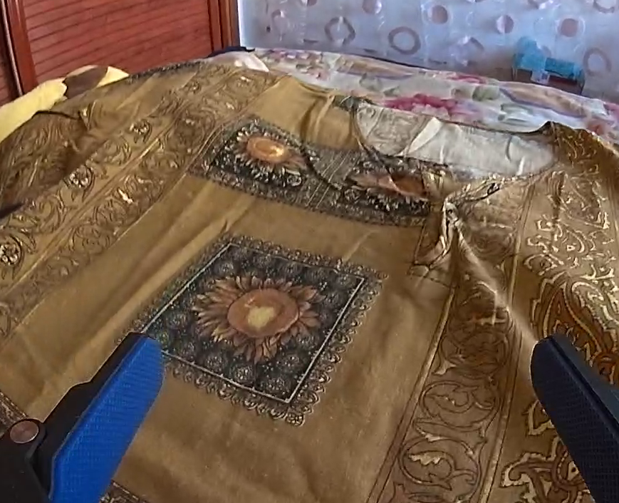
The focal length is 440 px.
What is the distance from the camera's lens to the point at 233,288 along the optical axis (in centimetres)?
24.9

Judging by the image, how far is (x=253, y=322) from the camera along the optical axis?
22.9cm

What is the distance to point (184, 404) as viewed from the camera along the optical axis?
19.1 cm

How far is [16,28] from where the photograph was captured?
2.060 ft

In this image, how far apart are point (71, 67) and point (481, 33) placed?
5.544 ft

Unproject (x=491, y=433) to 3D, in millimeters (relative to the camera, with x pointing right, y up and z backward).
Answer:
(75, -79, -165)

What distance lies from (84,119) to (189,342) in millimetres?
246

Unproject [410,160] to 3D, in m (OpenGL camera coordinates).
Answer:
(0.078, 0.070, -0.331)

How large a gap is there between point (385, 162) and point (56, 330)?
0.258 meters

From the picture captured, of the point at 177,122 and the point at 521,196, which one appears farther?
the point at 177,122

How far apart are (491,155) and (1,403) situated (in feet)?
1.265

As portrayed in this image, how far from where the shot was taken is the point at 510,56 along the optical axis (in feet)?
5.624

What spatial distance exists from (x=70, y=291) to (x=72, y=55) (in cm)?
79.2

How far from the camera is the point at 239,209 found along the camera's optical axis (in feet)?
0.989

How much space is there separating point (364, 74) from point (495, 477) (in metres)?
1.266

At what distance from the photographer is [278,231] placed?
0.931ft

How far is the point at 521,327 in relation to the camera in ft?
0.665

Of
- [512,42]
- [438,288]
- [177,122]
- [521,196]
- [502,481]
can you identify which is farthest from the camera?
[512,42]

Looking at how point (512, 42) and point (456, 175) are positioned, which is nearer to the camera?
point (456, 175)

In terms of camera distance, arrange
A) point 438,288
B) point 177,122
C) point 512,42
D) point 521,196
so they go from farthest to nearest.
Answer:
point 512,42
point 177,122
point 521,196
point 438,288

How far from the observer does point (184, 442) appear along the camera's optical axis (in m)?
0.175

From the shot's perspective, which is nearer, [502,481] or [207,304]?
[502,481]

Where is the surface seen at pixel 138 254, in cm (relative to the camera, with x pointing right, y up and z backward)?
(-11.0, -0.3, -27.0)
